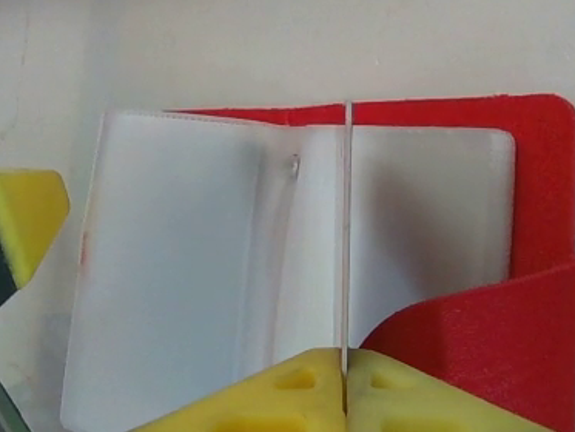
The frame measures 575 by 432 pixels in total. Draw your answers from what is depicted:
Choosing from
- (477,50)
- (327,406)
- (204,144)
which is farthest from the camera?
(204,144)

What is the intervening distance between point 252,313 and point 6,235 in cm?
7.3

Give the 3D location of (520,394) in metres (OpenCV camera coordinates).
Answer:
(0.040, 0.030, 0.102)

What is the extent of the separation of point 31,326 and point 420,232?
286 mm

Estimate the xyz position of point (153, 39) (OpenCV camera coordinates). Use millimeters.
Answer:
(-56, -74, 253)

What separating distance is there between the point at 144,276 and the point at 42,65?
254 millimetres

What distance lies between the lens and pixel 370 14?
0.152 m

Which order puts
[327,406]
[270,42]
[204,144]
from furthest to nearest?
[270,42], [204,144], [327,406]

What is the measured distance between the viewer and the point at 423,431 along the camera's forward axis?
0.244 ft

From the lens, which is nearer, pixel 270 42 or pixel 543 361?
pixel 543 361

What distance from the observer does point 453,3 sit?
0.431 ft

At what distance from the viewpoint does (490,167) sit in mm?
116

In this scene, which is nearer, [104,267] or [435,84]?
[435,84]

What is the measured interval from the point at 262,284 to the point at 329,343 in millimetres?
28

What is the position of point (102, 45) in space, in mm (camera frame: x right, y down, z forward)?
(-90, -84, 298)

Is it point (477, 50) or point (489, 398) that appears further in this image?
point (477, 50)

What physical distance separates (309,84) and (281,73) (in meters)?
0.014

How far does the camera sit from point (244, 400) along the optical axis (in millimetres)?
78

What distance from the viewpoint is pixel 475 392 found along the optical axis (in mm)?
101

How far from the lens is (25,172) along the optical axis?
0.612ft

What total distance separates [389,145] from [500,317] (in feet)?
0.148

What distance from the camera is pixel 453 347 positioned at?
10.0 cm

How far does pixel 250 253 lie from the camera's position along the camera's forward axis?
0.163 metres
